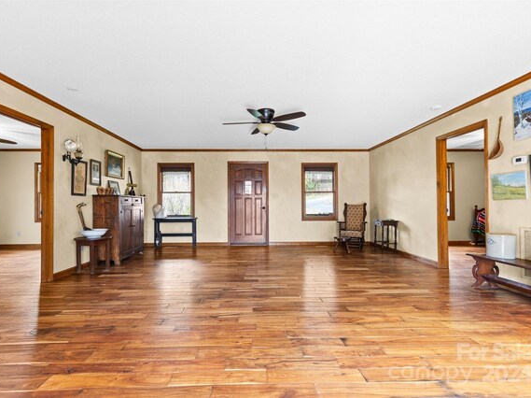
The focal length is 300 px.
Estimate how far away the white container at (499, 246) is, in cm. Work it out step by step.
Edge pixels: (485, 244), (517, 244)
True span ≈ 35.7 cm
Span in pixels = 517 - 485 = 32 px
Distance = focal length * true span / span in pixels = 300 * 35.7 / 32 = 334.7 cm
